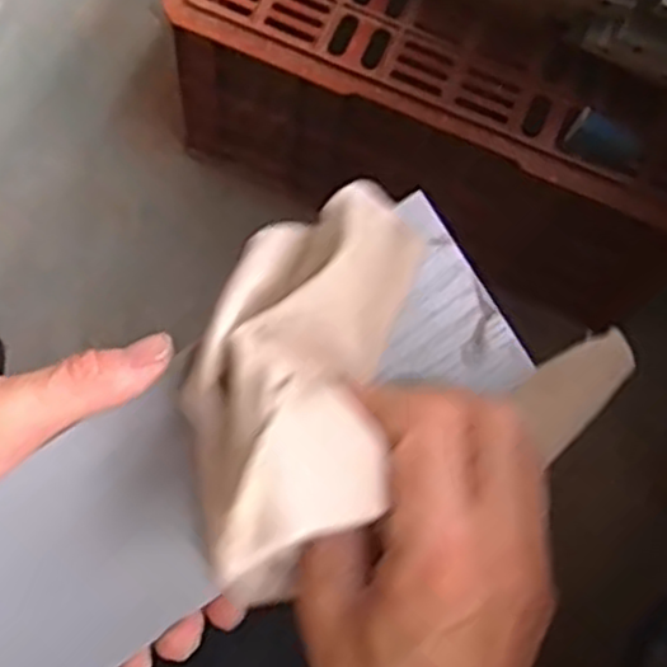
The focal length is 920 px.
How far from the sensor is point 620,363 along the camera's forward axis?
383mm

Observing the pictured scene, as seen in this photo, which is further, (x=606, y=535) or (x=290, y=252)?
(x=606, y=535)

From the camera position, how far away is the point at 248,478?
26.6 cm

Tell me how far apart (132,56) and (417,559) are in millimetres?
759

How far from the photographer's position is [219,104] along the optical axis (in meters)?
0.792

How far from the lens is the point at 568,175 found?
2.193ft

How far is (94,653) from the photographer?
336 mm

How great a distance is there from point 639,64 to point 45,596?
0.525 m

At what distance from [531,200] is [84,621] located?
671 mm

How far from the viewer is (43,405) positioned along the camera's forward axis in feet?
1.028

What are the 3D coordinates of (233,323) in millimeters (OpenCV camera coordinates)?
(-34, -4, 311)

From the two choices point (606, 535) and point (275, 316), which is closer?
point (275, 316)

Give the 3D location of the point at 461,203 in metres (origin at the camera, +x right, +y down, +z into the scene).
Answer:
(0.126, -0.129, 0.919)

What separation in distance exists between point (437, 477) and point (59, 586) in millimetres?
149

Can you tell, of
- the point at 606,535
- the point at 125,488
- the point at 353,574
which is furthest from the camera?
the point at 606,535

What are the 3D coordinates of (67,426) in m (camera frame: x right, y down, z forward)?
(-0.095, 0.033, 0.324)

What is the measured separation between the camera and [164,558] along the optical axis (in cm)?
33.6

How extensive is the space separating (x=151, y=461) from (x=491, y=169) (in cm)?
64.2

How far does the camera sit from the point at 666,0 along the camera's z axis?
0.594 meters

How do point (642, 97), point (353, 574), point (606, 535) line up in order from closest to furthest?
point (353, 574)
point (642, 97)
point (606, 535)

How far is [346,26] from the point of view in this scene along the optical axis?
684 millimetres

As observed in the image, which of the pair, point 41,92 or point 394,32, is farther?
point 41,92

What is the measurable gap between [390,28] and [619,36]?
16.5 centimetres
